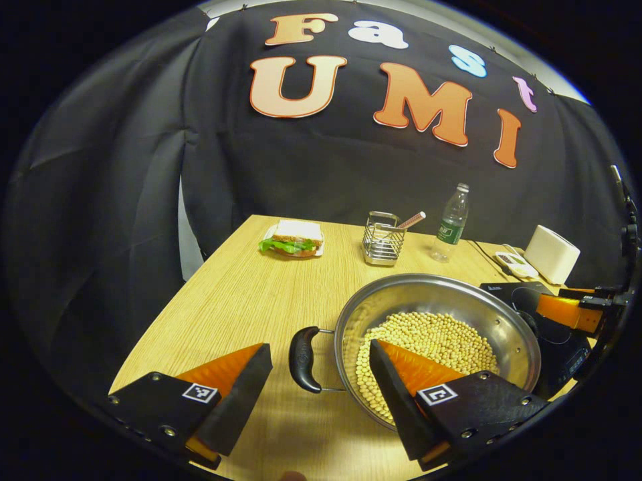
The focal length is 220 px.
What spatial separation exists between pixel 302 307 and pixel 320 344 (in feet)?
0.258

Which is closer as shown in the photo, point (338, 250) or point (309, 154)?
point (338, 250)

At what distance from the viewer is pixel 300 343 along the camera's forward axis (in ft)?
0.528

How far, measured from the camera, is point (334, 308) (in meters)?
0.309

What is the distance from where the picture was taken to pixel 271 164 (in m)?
0.651

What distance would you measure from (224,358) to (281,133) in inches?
26.84

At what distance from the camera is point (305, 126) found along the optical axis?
58.2 centimetres

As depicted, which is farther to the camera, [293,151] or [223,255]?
[293,151]

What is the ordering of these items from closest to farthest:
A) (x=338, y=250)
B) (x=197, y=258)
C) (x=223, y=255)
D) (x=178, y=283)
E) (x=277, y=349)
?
(x=277, y=349) → (x=223, y=255) → (x=338, y=250) → (x=178, y=283) → (x=197, y=258)

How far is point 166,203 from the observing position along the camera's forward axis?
1.649ft

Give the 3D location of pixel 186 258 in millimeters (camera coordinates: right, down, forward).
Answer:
(-482, 70, 656)

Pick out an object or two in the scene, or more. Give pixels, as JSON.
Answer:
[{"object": "steel pot", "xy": [492, 319]}]

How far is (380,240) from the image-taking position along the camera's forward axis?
1.501 ft

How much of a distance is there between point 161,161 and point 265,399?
669 mm

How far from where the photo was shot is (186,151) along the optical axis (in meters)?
0.521

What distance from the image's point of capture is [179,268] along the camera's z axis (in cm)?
59.8

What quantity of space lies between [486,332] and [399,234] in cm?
28.5

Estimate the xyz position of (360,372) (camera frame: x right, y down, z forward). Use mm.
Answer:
(42, 156, 181)
